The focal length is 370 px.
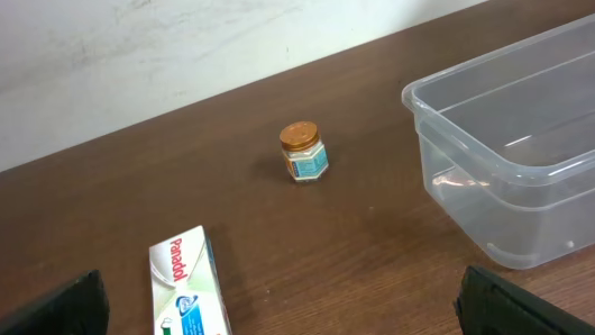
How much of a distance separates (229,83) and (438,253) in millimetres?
449

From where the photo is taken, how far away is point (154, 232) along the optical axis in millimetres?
377

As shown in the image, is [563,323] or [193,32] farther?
[193,32]

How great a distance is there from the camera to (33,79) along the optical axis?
0.527 m

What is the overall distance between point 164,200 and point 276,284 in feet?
0.629

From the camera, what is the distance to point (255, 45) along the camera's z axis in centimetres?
58.9

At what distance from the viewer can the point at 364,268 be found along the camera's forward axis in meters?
0.286

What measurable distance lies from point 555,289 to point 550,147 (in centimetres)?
15.0

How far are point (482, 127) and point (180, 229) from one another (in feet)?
0.998

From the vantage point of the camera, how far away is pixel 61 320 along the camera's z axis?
0.247 ft

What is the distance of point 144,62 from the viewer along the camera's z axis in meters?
0.558

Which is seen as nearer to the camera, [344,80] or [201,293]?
[201,293]

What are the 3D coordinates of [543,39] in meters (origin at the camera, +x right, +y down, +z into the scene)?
(0.199, -0.103, 0.295)

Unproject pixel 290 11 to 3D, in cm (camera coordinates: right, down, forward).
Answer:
(-1.2, -24.8, 57.5)

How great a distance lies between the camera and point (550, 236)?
23.7 cm

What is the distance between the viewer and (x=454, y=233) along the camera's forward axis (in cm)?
29.2

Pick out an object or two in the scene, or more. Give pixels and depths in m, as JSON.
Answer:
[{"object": "container", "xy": [555, 147], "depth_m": 0.337}]

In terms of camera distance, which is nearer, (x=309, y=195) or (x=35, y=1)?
(x=309, y=195)
